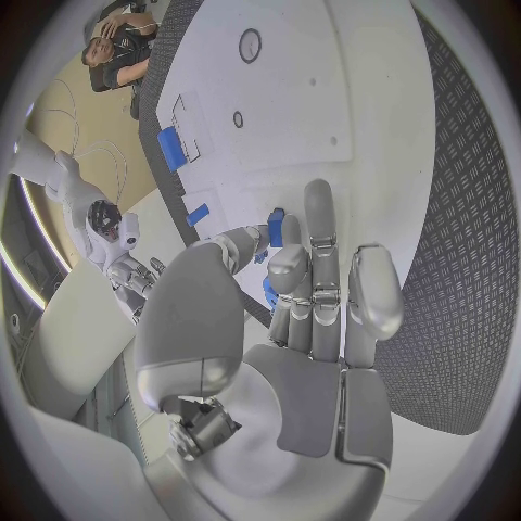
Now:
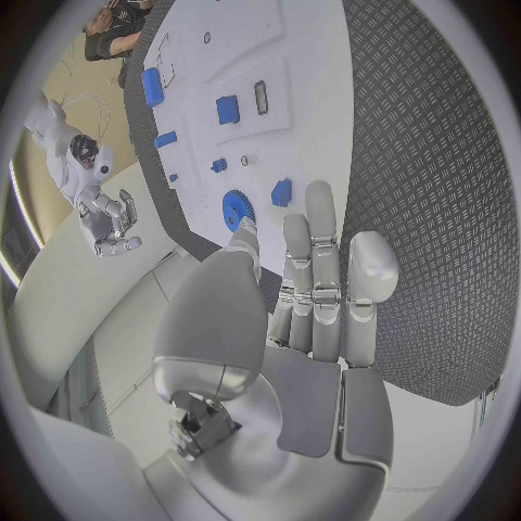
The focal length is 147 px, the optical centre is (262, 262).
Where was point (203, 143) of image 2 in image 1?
[240, 225]
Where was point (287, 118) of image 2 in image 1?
[343, 255]
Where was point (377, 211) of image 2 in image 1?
[410, 328]
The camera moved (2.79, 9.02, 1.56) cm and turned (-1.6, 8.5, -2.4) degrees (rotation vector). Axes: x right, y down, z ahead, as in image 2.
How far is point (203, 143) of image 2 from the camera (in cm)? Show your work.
Match in image 1: (240, 225)
Lens distortion: too large to triangulate
Depth by eye ~ 17.9 cm
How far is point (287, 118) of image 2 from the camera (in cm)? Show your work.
Match in image 1: (343, 255)
Lens distortion: too large to triangulate
Depth by eye ~ 9.9 cm
